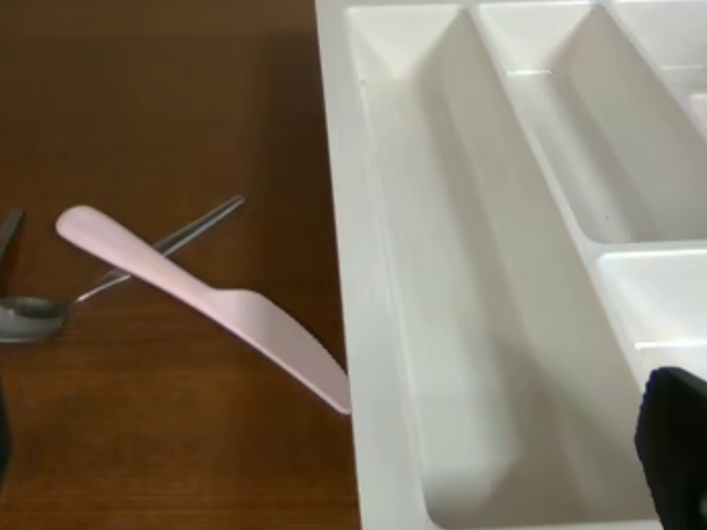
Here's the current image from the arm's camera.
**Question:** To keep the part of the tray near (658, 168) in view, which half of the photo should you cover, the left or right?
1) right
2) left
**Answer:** 2)

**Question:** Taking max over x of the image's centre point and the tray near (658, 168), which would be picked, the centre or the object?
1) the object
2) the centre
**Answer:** 1)

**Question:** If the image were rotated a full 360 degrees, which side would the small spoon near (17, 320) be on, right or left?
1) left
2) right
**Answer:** 1)

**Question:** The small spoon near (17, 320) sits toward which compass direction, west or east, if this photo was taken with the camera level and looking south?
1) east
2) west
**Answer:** 1)

